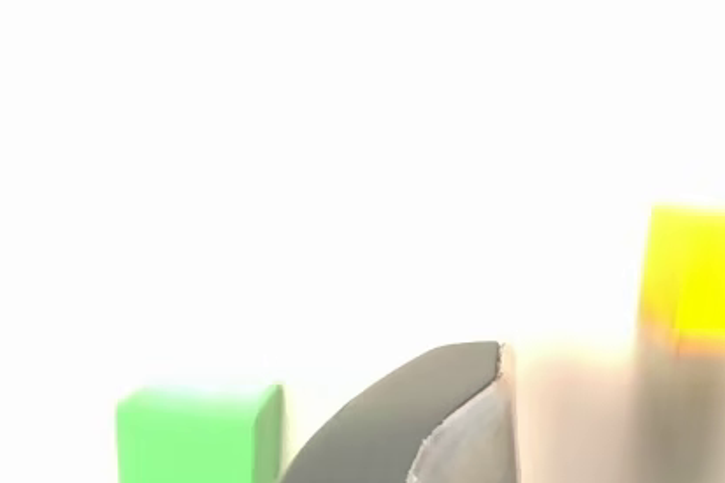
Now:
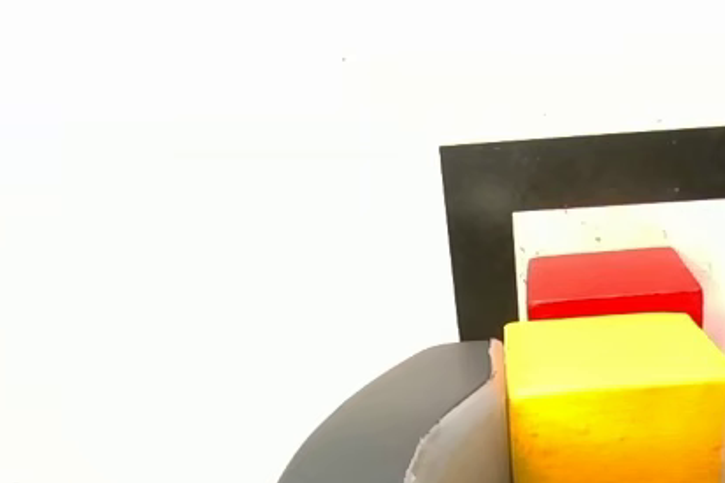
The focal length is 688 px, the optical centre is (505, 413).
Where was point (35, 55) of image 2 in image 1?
out of view
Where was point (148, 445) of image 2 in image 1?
out of view
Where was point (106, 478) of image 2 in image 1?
out of view
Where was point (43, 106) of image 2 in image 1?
out of view
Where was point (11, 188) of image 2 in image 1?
out of view
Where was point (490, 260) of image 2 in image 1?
out of view
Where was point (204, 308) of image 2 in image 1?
out of view
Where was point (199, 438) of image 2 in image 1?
out of view
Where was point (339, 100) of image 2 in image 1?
out of view
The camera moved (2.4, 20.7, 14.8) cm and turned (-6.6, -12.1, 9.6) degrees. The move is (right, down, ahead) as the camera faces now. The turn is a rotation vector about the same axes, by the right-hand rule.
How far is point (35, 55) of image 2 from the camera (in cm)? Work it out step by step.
In image 1: out of view, so can't triangulate
Estimated depth ≈ 17.4 cm
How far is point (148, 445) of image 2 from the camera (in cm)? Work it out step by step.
In image 1: out of view, so can't triangulate
Estimated depth ≈ 22.6 cm
